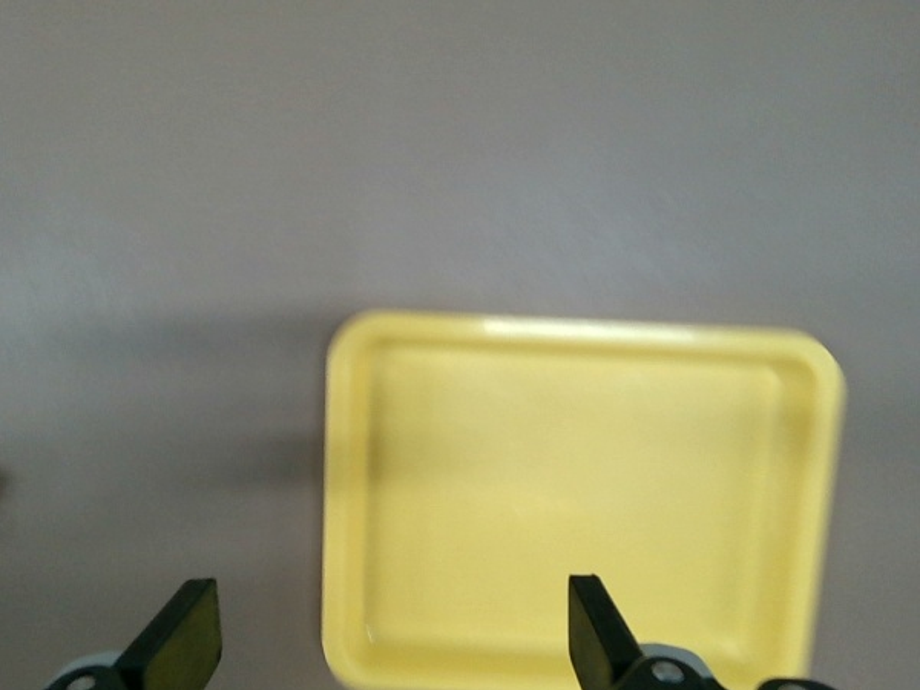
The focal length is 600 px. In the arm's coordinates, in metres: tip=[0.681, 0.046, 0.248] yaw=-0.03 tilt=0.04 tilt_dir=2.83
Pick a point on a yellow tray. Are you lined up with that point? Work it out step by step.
Yellow tray: pixel (509, 453)
Going straight down, the gripper lands at: (428, 417)
Gap right in the image ≈ 0.056 m
Gap up in the image ≈ -0.026 m
Image right, in the arm's axes = (cos(yaw), sin(yaw)) = (cos(-0.03), sin(-0.03)) = (1.000, -0.030)
Image up, in the arm's axes = (-sin(yaw), cos(yaw)) = (0.030, 1.000)
Move = gap right × image right + gap up × image up = 0.056 × (1.000, -0.030) + (-0.026) × (0.030, 1.000) = (0.055, -0.028) m
New position = tip + move = (0.681, 0.046) + (0.055, -0.028) = (0.736, 0.018) m
Length of the move = √(0.055² + (-0.028)²) = 0.062 m
Lined up (within 0.02 m)? 0.062 ≥ 0.02, so no
